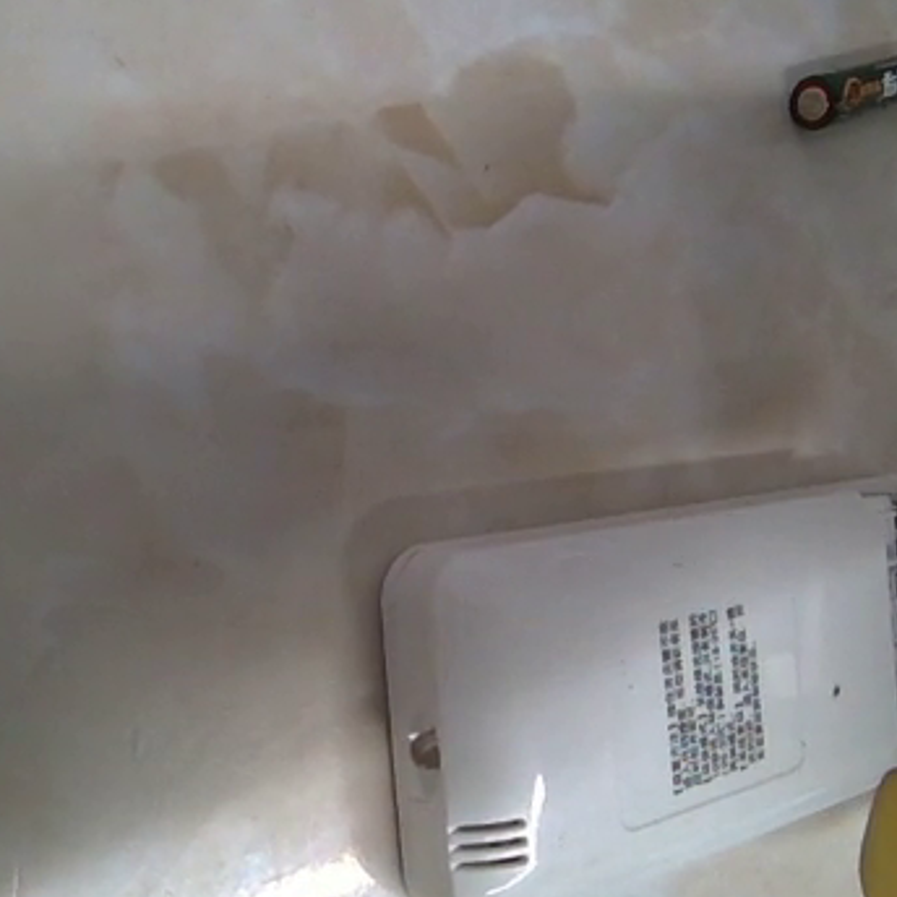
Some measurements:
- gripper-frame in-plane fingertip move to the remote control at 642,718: right by 3.9 cm, then down by 2.8 cm
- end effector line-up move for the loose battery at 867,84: right by 9.6 cm, then up by 4.7 cm
